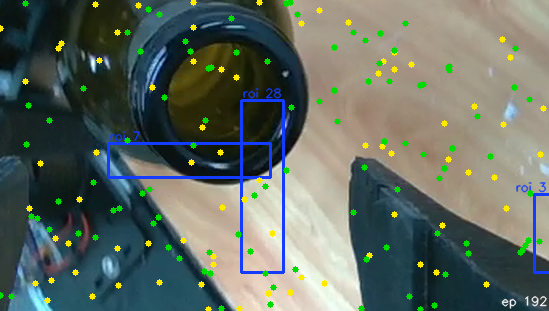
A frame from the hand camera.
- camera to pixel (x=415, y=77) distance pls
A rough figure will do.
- 47 centimetres
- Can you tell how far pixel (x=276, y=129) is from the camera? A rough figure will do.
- 12 centimetres
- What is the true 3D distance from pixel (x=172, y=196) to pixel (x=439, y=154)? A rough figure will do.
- 20 centimetres
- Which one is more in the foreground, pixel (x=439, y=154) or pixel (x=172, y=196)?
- Pixel (x=439, y=154)
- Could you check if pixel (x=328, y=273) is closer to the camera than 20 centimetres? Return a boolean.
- False
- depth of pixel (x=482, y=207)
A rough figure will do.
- 44 centimetres
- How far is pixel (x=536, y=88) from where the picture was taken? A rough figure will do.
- 44 centimetres
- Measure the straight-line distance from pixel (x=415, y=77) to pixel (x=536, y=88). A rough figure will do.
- 8 centimetres
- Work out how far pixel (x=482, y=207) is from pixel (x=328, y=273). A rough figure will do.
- 11 centimetres
